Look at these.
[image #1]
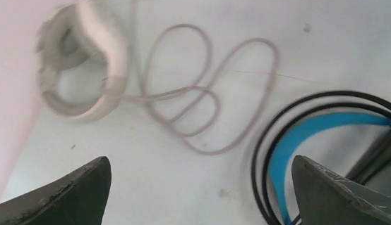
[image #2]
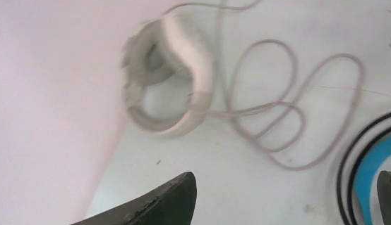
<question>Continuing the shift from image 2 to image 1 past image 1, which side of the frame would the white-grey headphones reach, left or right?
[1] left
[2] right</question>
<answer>[1]</answer>
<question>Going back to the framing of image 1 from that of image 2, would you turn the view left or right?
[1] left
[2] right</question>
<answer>[2]</answer>
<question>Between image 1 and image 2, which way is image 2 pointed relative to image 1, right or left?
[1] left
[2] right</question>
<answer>[1]</answer>
